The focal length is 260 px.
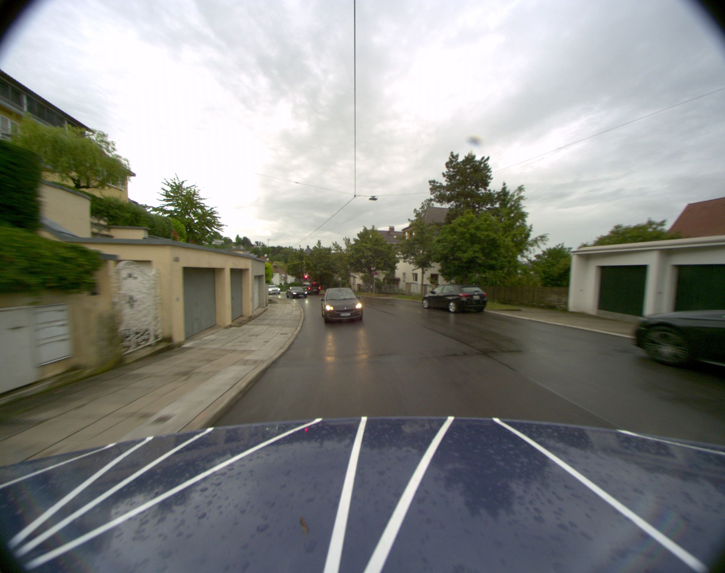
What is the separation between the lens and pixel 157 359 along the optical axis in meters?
5.64

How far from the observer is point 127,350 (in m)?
5.22

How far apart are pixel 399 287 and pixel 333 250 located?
38.0ft

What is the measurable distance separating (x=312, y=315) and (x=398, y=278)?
1031 inches

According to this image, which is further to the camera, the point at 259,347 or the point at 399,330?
the point at 399,330

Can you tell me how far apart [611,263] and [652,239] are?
314 centimetres

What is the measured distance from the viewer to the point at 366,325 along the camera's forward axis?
10310 mm

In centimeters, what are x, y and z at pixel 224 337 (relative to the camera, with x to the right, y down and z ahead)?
(-431, 162, 810)

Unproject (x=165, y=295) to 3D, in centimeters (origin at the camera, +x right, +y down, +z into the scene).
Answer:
(-455, 22, 598)

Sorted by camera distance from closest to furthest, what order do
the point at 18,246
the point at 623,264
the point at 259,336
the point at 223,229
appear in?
the point at 18,246
the point at 259,336
the point at 623,264
the point at 223,229

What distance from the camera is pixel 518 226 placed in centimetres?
2080

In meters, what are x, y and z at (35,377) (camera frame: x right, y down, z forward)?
(-4.44, 1.24, 3.52)

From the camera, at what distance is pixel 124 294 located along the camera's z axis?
514cm

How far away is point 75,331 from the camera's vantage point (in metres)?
4.03

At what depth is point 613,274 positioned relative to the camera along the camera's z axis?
11.8 m

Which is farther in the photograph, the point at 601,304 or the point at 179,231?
the point at 179,231

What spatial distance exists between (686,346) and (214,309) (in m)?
11.5

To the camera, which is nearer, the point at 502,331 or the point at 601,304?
the point at 502,331

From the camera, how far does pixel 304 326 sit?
11.1m

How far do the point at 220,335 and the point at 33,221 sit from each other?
17.3 feet

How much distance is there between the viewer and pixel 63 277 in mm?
3698

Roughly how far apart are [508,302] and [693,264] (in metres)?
8.95

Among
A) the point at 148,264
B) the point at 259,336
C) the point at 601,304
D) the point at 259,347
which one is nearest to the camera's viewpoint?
the point at 148,264
